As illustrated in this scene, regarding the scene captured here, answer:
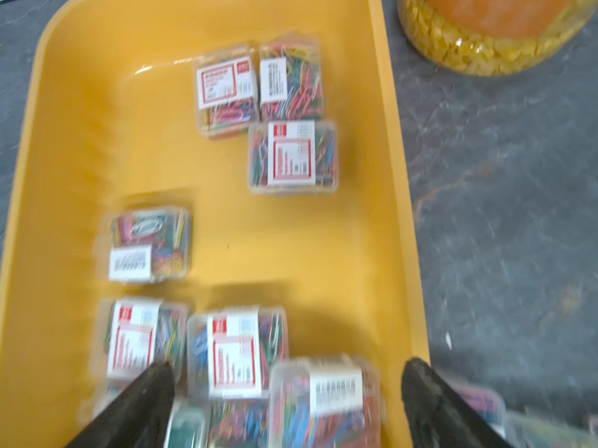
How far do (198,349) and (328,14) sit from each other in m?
0.24

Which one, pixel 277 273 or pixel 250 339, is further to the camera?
pixel 277 273

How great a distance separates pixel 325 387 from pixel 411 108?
0.20 meters

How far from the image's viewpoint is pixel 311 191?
0.22m

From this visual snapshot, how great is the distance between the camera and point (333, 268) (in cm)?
22.0

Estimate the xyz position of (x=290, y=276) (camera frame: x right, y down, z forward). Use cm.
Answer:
(-0.7, 3.7, 22.2)

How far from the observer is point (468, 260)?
21.4 cm

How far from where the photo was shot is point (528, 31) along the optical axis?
182 mm

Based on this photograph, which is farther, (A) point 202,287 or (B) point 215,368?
(A) point 202,287

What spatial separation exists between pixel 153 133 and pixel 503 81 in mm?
298

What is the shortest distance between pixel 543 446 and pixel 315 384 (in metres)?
0.13

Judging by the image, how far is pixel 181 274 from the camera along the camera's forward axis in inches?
8.84

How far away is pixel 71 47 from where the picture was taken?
0.694 ft

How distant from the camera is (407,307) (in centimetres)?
14.7

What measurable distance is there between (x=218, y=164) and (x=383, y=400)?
0.20 m

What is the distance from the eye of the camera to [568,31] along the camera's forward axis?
0.20 meters

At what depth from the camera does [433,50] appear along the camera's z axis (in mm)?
218

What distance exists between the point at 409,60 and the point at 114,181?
277mm

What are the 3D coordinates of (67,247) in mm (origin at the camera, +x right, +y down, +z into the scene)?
(-186, 18, 220)

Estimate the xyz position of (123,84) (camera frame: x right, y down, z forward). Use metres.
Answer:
(-0.165, -0.122, 0.253)
